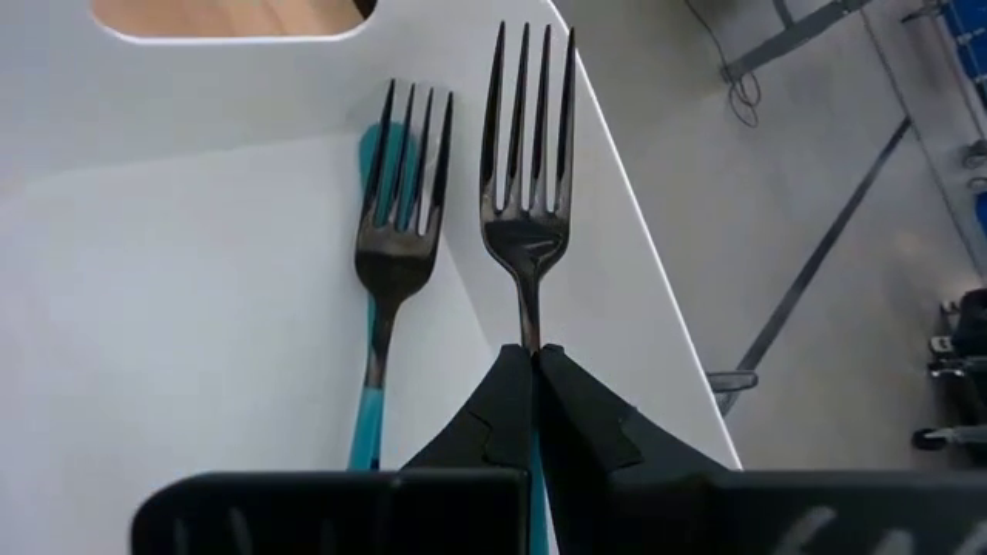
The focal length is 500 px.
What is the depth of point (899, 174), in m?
3.06
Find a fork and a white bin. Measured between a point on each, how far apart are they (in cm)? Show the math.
Fork: at (395, 245), depth ≈ 16.3 cm
White bin: at (182, 301), depth ≈ 13.8 cm
Gap in the image plane ≈ 5.7 cm
Depth gap = 16.3 - 13.8 = 2.5 cm
Straight-line distance = √(gap in the image plane² + depth gap²) = √(5.7² + 2.5²) = 6.2 cm
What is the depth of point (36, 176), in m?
0.12
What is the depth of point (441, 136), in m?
0.17
